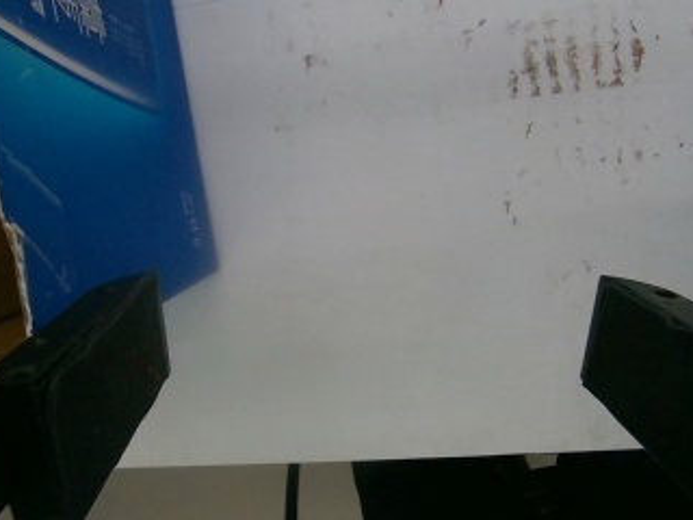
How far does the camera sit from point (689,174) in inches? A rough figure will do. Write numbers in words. eleven inches
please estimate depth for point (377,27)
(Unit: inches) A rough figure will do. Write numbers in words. eleven inches
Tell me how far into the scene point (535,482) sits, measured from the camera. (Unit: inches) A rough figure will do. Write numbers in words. twenty-one inches
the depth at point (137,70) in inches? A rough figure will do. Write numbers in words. nine inches
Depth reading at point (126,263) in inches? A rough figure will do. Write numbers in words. seven inches
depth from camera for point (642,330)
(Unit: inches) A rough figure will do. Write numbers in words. three inches
